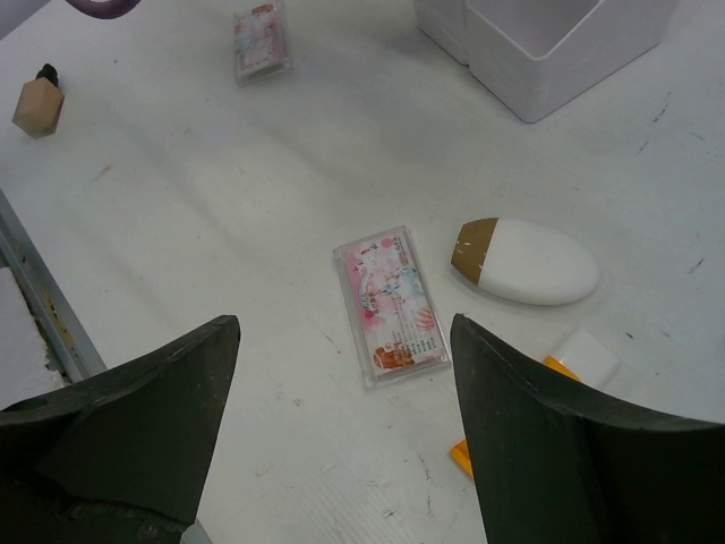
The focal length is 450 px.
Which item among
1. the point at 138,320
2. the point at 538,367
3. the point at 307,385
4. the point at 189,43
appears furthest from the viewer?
the point at 189,43

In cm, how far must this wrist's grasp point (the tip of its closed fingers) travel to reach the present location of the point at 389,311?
18.0

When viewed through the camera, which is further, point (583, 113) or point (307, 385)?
point (583, 113)

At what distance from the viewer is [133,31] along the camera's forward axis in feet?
1.953

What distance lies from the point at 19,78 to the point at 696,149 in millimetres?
810

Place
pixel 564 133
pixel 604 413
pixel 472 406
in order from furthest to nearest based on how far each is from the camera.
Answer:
pixel 564 133, pixel 472 406, pixel 604 413

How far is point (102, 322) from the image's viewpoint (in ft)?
1.339

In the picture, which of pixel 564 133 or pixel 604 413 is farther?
pixel 564 133

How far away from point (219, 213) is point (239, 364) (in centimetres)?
15.3

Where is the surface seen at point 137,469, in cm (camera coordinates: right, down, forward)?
(-4.3, 3.7, 8.4)

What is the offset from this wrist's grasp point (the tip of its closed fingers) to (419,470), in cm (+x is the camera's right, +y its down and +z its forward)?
(4.4, 11.0, 14.2)

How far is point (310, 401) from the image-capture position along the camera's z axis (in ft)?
1.079

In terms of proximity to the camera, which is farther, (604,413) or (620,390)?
(620,390)

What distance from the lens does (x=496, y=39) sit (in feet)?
1.123

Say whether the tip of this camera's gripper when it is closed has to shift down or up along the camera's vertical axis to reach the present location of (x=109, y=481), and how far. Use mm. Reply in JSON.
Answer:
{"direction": "down", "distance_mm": 18}

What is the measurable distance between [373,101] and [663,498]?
0.432 m

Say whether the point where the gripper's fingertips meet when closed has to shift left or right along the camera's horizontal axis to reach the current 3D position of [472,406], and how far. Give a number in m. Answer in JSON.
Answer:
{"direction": "right", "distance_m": 0.037}

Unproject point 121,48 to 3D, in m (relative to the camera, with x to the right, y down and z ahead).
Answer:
(-0.322, -0.308, 0.586)

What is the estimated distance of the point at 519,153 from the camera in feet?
1.214

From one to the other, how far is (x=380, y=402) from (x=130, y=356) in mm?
227

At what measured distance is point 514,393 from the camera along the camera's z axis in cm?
9.0

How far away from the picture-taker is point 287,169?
0.426 m

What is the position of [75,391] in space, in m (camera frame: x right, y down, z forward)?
(-0.055, 0.021, 0.083)

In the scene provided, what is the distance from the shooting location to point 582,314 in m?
0.306

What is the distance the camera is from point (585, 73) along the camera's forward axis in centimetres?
35.4

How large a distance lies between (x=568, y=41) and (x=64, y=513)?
370 mm

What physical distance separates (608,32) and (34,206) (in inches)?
23.30
